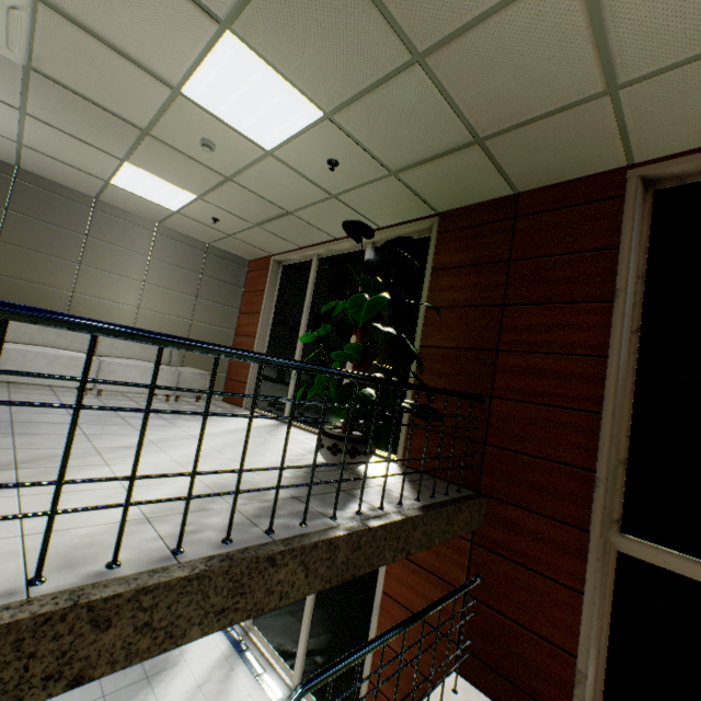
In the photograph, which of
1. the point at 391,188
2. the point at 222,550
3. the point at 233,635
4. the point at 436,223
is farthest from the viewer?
the point at 233,635

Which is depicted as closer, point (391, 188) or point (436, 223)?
point (391, 188)

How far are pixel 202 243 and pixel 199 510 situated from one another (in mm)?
6582

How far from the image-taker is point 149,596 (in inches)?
54.2

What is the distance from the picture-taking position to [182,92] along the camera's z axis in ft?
10.8

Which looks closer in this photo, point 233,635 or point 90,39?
point 90,39

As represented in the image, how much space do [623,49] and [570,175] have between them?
4.37ft

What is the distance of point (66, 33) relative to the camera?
9.29 ft

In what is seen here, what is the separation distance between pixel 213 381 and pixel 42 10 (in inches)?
132

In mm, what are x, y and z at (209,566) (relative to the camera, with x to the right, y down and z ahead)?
(-626, 962, 1559)

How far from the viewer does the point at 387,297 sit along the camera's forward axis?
11.1 feet

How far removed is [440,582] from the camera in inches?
147

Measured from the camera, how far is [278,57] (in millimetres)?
2721

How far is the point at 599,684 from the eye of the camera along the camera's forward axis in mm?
2857

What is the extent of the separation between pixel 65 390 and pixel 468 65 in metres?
6.84

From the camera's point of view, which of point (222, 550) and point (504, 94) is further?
point (504, 94)

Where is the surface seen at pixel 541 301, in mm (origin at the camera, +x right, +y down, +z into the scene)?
(1935, -494, 3549)

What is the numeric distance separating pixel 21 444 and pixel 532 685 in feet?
15.4

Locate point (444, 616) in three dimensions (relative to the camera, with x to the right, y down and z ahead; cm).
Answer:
(98, 277, 366)

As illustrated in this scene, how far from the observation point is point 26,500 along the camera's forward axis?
188 centimetres

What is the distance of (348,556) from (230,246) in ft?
22.3

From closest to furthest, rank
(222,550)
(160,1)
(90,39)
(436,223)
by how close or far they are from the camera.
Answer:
(222,550), (160,1), (90,39), (436,223)

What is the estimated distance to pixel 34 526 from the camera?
164cm
